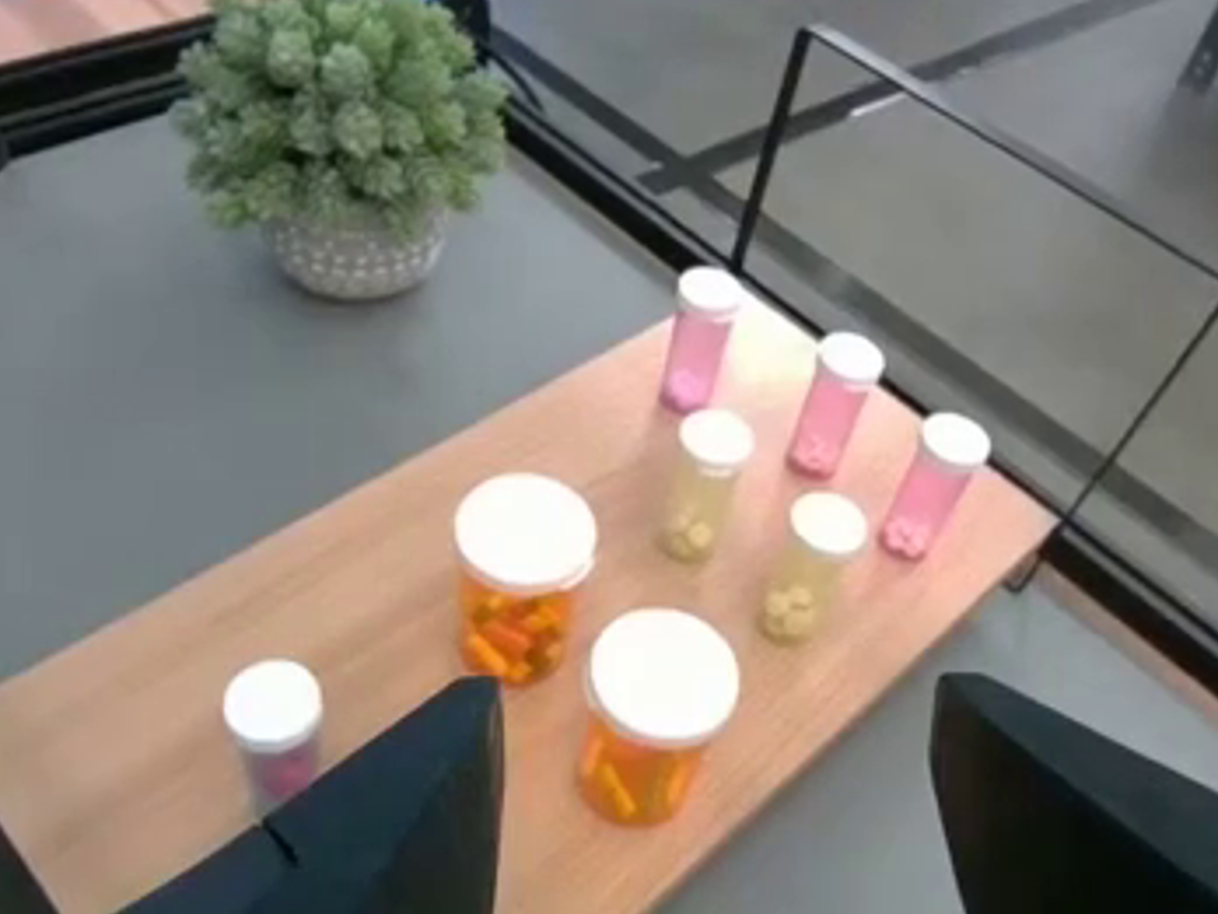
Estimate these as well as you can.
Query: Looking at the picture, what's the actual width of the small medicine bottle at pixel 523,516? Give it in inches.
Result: around 1.5 inches
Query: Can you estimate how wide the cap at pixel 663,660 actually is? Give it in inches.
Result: around 1.7 inches
